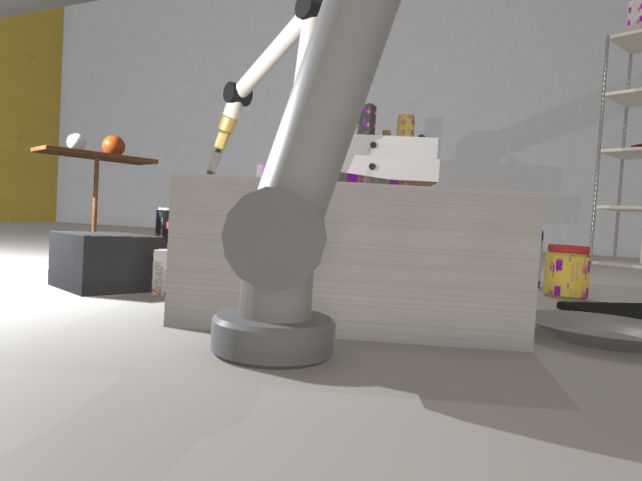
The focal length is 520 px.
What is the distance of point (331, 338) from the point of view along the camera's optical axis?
463 mm

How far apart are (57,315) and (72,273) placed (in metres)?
0.170

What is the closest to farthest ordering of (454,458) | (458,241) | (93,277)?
(454,458)
(458,241)
(93,277)

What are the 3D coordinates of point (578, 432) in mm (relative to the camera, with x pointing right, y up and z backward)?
(166, -124, -333)

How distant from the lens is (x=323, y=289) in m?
0.557

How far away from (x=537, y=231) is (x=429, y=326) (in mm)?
152

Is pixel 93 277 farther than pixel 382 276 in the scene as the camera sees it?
Yes

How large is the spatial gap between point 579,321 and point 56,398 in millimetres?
642

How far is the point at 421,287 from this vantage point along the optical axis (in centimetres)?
55.2

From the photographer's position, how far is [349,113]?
0.452 m

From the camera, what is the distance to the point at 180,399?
1.147 feet

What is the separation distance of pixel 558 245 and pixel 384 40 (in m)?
0.728

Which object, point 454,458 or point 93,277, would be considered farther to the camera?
point 93,277

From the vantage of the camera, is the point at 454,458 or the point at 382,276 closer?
the point at 454,458

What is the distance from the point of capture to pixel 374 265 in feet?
1.816

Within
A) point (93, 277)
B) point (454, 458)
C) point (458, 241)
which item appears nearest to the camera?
point (454, 458)

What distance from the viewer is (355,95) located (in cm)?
45.2

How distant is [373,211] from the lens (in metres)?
0.552

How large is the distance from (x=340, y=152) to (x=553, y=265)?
0.739m

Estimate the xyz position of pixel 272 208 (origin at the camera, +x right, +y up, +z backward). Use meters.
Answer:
(-0.041, 0.027, -0.432)

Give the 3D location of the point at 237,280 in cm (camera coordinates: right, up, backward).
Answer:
(-9.1, -4.4, -56.1)

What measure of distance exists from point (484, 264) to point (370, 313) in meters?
0.132

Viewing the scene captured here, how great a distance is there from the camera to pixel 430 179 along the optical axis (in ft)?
6.963
